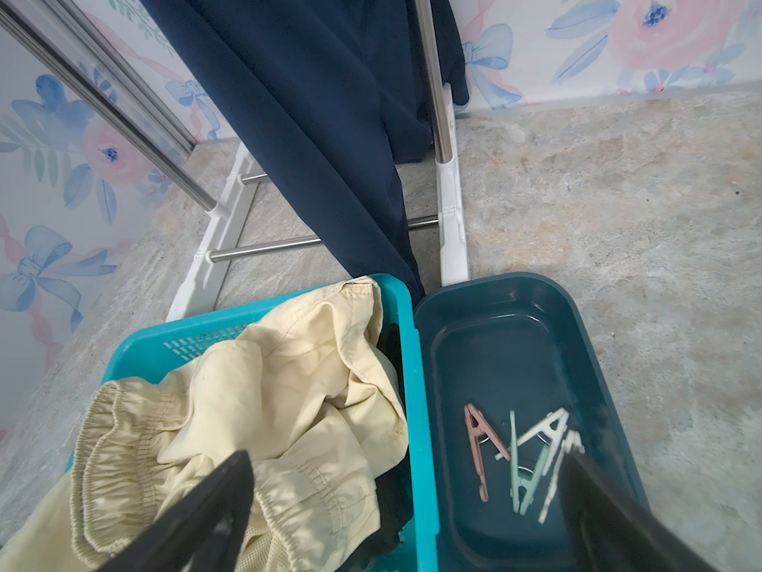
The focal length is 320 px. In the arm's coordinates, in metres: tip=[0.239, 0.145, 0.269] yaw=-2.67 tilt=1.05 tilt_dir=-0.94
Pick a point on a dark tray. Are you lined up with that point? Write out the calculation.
Dark tray: pixel (509, 367)
Spot straight below the gripper: (483, 495)
Gap right in the image ≈ 0.040 m
Gap up in the image ≈ 0.111 m
Image right, in the arm's axes = (cos(yaw), sin(yaw)) = (cos(-2.67), sin(-2.67)) = (-0.891, -0.454)
Image up, in the arm's axes = (-sin(yaw), cos(yaw)) = (0.454, -0.891)
Move = gap right · image right + gap up · image up = 0.040 · (-0.891, -0.454) + 0.111 · (0.454, -0.891) = (0.015, -0.117) m
New position = tip + move = (0.239, 0.145) + (0.015, -0.117) = (0.254, 0.028) m
Distance to move = √(0.015² + (-0.117)²) = 0.118 m
Lined up (within 0.02 m)? 0.118 ≥ 0.02, so no
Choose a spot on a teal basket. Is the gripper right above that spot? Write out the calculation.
Teal basket: pixel (417, 377)
Spot straight below the gripper: (483, 495)
Gap right in the image ≈ -0.038 m
Gap up in the image ≈ 0.075 m
Image right, in the arm's axes = (cos(yaw), sin(yaw)) = (cos(-2.67), sin(-2.67)) = (-0.891, -0.454)
Image up, in the arm's axes = (-sin(yaw), cos(yaw)) = (0.454, -0.891)
Move = gap right · image right + gap up · image up = -0.038 · (-0.891, -0.454) + 0.075 · (0.454, -0.891) = (0.068, -0.050) m
New position = tip + move = (0.239, 0.145) + (0.068, -0.050) = (0.307, 0.095) m
Distance to move = √(0.068² + (-0.050)²) = 0.084 m
Lined up (within 0.02 m)? 0.084 ≥ 0.02, so no
